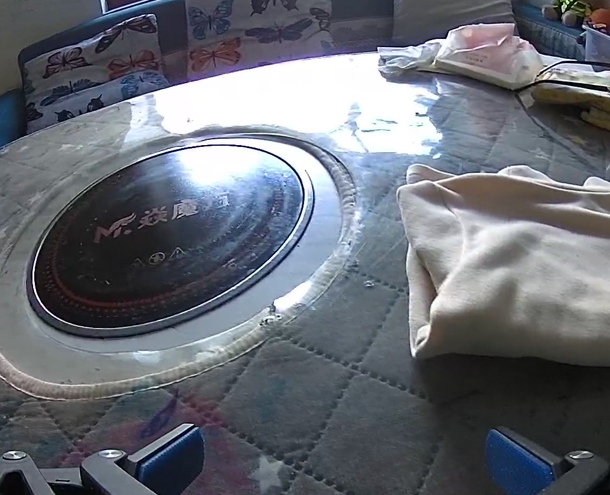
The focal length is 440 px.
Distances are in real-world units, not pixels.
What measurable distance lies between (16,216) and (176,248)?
22.1 cm

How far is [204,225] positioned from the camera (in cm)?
31.8

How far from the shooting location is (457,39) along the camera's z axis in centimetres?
52.3

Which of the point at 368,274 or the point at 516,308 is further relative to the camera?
the point at 368,274

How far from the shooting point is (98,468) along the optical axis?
8.1 centimetres

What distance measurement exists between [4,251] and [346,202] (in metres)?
0.307

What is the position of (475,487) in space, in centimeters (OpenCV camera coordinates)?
(7.0, 9.7, 15.1)

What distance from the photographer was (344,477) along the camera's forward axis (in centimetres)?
16.3

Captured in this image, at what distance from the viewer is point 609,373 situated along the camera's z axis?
182 millimetres

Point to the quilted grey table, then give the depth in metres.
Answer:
(284, 392), 0.199 metres

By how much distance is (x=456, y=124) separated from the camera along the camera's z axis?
0.408 m

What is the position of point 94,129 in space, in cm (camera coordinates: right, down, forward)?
(-27.4, -16.3, 51.5)

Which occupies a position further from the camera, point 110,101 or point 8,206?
point 110,101

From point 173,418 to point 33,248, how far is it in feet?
0.783

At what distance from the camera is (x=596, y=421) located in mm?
164

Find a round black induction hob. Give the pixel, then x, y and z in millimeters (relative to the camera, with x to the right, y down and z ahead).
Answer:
(172,233), at (-98, -13, 316)

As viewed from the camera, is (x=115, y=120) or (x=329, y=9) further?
(x=329, y=9)

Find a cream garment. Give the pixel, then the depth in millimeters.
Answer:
(580, 268), 212 millimeters

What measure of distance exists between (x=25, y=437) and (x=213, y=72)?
1.694 m

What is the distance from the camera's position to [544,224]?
0.809ft
